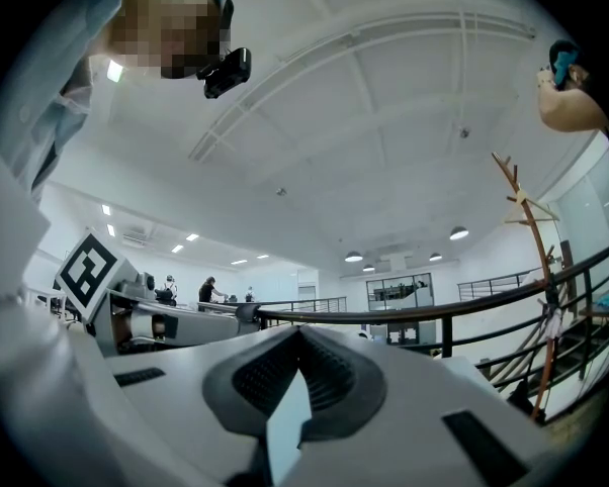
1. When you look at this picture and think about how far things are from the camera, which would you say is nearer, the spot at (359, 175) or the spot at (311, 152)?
The spot at (311, 152), I think.
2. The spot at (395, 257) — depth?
Maybe 574 cm.
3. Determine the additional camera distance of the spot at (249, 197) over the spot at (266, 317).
By about 197 cm.
